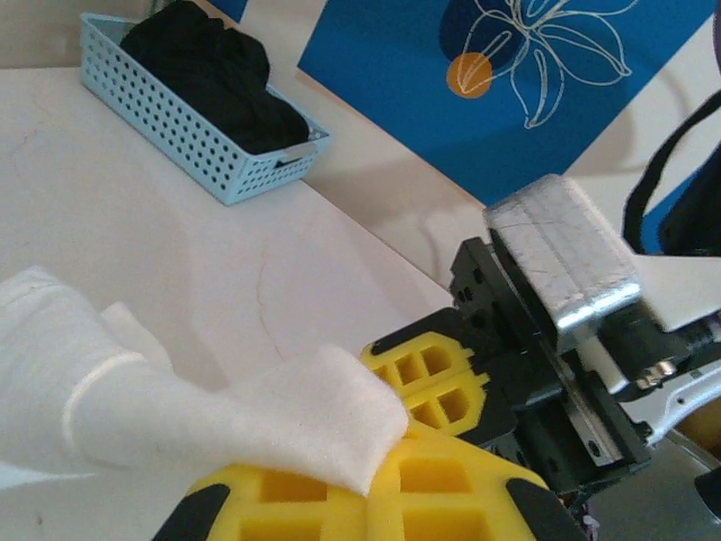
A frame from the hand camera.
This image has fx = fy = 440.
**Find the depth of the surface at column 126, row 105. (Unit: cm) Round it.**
About 55 centimetres.

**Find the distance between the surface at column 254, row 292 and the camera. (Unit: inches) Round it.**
It's roughly 19 inches from the lens.

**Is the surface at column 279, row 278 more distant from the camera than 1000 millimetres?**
nope

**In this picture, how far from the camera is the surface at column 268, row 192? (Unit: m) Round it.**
0.62 metres, roughly.

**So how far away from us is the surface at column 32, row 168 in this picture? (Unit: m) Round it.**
Estimated at 0.43 metres.

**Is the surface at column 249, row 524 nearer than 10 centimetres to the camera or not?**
yep

